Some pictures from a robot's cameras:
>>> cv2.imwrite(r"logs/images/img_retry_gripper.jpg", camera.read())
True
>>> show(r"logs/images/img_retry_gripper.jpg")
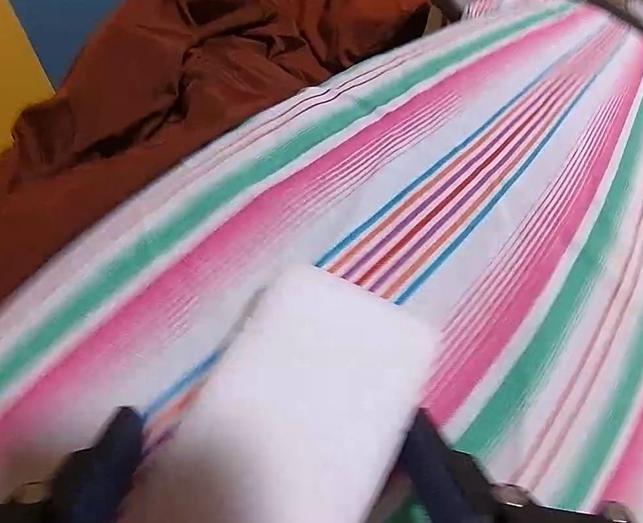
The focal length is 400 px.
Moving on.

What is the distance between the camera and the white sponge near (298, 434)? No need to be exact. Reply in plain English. 10 cm from the camera.
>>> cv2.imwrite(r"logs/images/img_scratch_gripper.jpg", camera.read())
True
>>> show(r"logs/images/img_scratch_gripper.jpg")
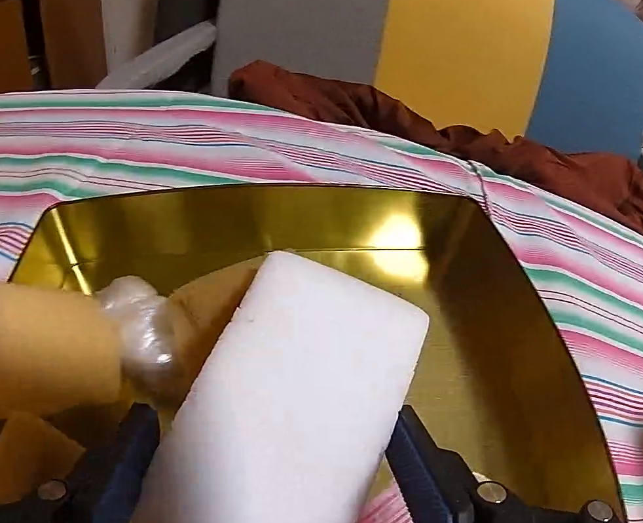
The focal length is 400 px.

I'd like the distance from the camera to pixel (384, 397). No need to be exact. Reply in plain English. Estimated at 11 cm.
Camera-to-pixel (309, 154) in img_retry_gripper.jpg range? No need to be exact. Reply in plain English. I'd estimate 19 cm.
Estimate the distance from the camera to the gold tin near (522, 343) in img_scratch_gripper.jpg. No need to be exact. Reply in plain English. 21 cm, roughly.
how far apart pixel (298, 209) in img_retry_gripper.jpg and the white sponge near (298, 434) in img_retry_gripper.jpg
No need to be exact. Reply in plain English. roughly 9 cm
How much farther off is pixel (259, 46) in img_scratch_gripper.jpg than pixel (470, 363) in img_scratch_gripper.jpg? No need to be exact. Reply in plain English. 60 cm.
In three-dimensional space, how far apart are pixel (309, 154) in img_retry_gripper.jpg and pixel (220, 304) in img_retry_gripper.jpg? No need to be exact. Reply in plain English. The distance is about 9 cm.
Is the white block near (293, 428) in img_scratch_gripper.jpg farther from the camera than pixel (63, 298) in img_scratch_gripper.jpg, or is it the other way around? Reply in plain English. My answer is pixel (63, 298) in img_scratch_gripper.jpg.
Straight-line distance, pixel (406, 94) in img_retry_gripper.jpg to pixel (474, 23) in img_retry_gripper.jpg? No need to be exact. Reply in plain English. Just about 16 cm.
